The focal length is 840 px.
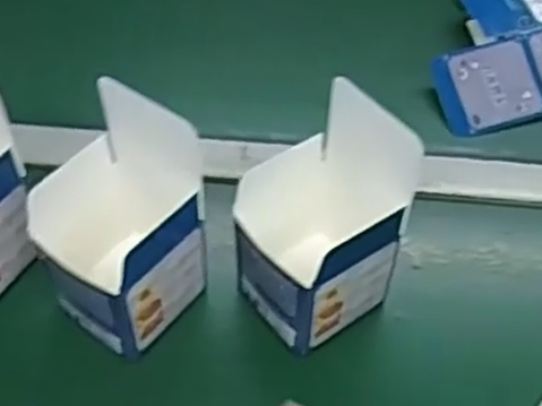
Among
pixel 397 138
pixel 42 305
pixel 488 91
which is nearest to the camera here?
pixel 397 138

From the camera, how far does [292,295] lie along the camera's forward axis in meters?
0.57

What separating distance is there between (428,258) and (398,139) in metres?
0.18

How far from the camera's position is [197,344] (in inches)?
26.80

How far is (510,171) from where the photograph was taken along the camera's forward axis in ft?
2.33

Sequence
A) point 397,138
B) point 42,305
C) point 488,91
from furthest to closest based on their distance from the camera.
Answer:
point 488,91 → point 42,305 → point 397,138

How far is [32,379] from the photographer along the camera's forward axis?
0.67 metres

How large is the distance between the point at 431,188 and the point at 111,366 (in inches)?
11.70

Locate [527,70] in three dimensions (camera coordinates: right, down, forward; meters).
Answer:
(0.229, -0.118, 0.739)

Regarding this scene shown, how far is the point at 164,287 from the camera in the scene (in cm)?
59.5

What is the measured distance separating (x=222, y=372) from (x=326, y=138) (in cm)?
22.4

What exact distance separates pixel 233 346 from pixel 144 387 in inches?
3.14

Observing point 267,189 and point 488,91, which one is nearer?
point 267,189

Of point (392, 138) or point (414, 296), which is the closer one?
point (392, 138)

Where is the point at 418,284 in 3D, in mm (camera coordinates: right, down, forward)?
(117, 64, 667)

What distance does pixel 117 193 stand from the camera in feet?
2.02

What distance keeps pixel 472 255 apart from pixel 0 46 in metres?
0.56

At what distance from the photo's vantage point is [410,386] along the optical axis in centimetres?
68.8

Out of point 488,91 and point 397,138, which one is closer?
point 397,138

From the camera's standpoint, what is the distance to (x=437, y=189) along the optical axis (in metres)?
0.70

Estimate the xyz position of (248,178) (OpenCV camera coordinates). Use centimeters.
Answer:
(-1.5, -1.7, 56.9)

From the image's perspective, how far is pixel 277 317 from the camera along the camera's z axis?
2.007ft

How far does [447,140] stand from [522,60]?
10.1cm
